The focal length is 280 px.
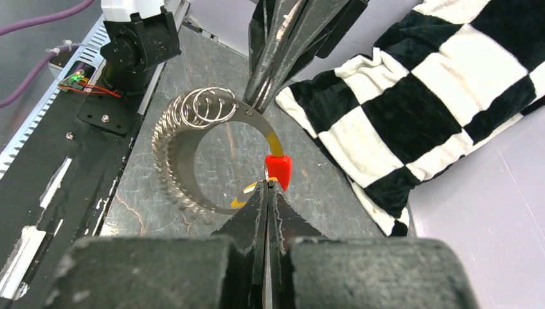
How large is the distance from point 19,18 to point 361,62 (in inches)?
24.55

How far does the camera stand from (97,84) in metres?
0.431

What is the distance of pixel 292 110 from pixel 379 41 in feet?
0.789

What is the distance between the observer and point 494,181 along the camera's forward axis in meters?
0.639

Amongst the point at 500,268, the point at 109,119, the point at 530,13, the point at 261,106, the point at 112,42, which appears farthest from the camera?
the point at 500,268

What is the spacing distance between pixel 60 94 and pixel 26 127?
2.58 inches

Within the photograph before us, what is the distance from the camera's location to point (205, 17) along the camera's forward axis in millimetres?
683

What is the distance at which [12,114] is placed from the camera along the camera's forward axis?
35.7 centimetres

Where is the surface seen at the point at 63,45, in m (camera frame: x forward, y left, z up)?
(0.436, 0.328, 0.174)

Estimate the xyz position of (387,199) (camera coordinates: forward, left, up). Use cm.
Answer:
(64.4, -27.1, -10.3)

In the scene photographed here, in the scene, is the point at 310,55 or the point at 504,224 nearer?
the point at 310,55

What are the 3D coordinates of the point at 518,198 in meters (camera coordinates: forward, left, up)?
(0.592, -0.531, -0.092)

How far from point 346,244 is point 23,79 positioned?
512 millimetres

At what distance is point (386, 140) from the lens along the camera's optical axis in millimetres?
582

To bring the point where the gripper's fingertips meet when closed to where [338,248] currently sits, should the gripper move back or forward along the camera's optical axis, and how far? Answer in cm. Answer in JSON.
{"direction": "back", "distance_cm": 11.7}

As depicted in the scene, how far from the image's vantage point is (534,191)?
574 mm

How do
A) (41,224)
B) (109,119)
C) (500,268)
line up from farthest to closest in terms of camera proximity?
(500,268) → (109,119) → (41,224)

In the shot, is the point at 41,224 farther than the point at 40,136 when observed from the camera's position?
No

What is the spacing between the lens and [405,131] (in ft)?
1.859

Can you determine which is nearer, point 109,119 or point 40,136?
point 40,136

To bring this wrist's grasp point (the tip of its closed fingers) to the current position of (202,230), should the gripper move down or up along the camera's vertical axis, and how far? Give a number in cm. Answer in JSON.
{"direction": "down", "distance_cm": 9.7}

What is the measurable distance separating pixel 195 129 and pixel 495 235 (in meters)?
0.723

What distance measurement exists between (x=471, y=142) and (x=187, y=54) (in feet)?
2.052

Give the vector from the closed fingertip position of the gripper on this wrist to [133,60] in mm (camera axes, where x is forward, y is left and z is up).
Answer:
(214, 180, 142)

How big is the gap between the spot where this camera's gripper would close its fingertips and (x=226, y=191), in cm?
34.0

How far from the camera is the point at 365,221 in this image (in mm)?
637

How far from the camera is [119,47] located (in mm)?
359
